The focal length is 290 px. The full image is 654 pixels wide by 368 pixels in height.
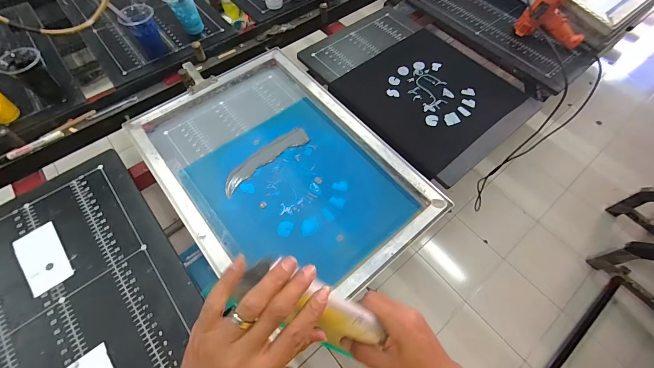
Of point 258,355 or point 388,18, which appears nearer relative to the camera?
point 258,355

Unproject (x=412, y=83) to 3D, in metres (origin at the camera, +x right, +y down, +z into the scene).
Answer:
(0.250, -0.292, 0.859)

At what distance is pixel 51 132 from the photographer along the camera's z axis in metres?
0.74

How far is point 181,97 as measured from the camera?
79.5 cm

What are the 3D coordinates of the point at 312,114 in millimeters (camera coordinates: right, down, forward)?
(-39, -186, 784)

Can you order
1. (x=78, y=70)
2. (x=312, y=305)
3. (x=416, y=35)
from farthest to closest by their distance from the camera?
(x=78, y=70)
(x=416, y=35)
(x=312, y=305)

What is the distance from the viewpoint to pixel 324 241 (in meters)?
0.63

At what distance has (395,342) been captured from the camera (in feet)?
1.03

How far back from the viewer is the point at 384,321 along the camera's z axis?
1.052ft

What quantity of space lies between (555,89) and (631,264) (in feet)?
4.32

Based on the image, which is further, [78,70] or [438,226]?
[78,70]

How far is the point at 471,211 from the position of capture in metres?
1.54

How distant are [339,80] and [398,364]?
739 mm

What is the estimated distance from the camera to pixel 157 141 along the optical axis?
0.73 meters

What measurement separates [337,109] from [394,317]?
57.4cm

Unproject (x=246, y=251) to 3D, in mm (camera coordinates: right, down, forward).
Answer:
(-163, 137, 595)

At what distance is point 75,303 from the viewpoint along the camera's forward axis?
561mm

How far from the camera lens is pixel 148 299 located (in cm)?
56.5

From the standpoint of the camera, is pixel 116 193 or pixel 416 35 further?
pixel 416 35

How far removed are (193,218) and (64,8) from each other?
1.07 meters

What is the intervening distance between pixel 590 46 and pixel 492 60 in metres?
0.28

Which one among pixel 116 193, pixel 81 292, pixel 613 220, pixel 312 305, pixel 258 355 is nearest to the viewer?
pixel 258 355

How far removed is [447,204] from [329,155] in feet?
0.96
